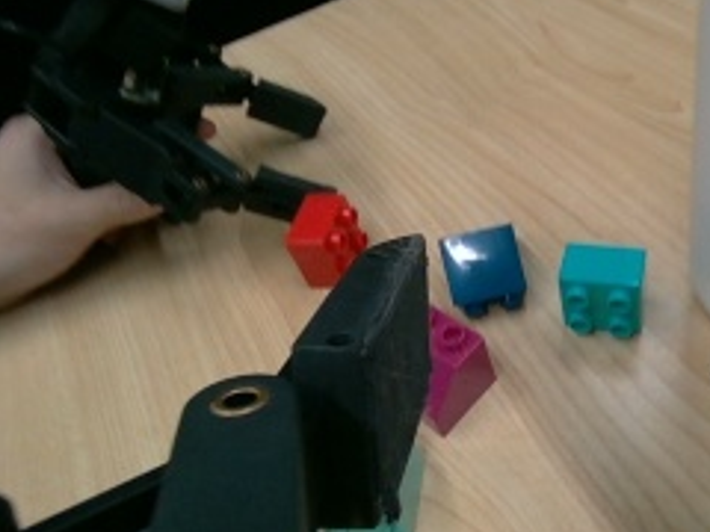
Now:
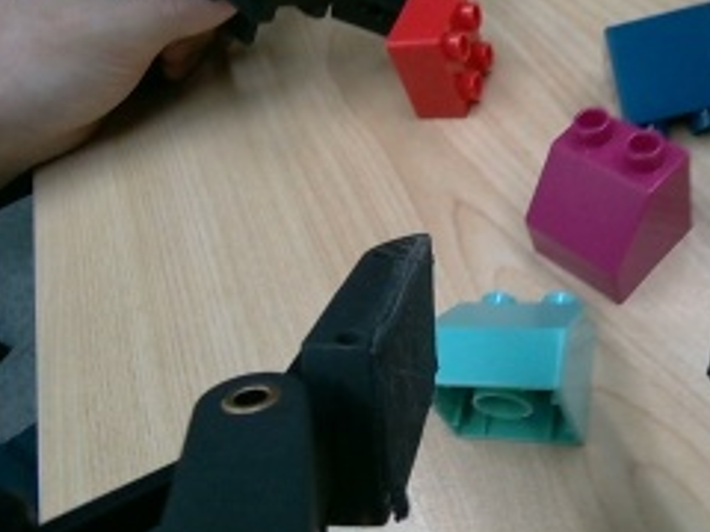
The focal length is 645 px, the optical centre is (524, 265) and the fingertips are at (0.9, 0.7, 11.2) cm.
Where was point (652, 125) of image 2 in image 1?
[474, 306]
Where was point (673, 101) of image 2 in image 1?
[487, 289]
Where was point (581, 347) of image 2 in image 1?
[417, 466]
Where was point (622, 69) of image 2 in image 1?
[452, 266]
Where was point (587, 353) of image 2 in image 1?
[420, 471]
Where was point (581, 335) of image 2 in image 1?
[417, 457]
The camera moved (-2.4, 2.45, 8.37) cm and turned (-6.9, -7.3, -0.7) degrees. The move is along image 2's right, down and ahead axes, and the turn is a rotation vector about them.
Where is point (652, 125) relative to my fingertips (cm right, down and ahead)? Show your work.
Match in image 1: (474, 306)
Lens distortion: small
Without the rotation = (474, 306) rotated by (6.9, 7.3, 0.7) degrees = (556, 228)
Parallax in y = 228 - 125 = 103 px
Pixels from centre = 228 - 265 = -37 px
Depth = (focal length × move down - pixels from centre × move ahead) / parallax = (645 × 2.45 - (-37) × 8.37) / 103 = (1580.25 - (-309.69)) / 103 = 1889.94 / 103 = 18.3 cm
Right of the camera = (x - centre x) × depth / focal length = (652 - 524) × 18.3 / 645 = 3.6 cm
Down from the camera = (y - centre y) × depth / focal length = (125 - 265) × 18.3 / 645 = -4.0 cm
From the fingertips = (right, down, depth) - fingertips = (3.6, -4.0, 18.3) - (0.9, 0.7, 11.2) = (2.7, -4.7, 7.1) cm
Between the fingers? no
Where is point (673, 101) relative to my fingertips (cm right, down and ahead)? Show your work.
Match in image 1: (487, 289)
Lens distortion: small
Without the rotation = (487, 289) rotated by (6.9, 7.3, 0.7) degrees = (570, 211)
Parallax in y = 211 - 101 = 110 px
Pixels from centre = 211 - 265 = -54 px
Depth = (focal length × move down - pixels from centre × move ahead) / parallax = (645 × 2.45 - (-54) × 8.37) / 110 = (1580.25 - (-451.98)) / 110 = 2032.23 / 110 = 18.5 cm
Right of the camera = (x - centre x) × depth / focal length = (673 - 524) × 18.5 / 645 = 4.3 cm
Down from the camera = (y - centre y) × depth / focal length = (101 - 265) × 18.5 / 645 = -4.7 cm
From the fingertips = (right, down, depth) - fingertips = (4.3, -4.7, 18.5) - (0.9, 0.7, 11.2) = (3.4, -5.4, 7.3) cm
Between the fingers? no
